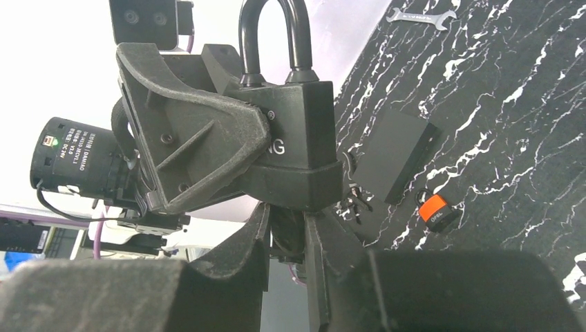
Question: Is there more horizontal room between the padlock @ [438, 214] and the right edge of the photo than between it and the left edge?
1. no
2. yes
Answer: 1

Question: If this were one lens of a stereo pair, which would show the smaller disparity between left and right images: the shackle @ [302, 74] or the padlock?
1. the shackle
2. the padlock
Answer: 2

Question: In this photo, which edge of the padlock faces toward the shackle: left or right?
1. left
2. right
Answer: 1

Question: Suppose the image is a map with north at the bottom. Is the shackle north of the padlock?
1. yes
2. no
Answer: 2

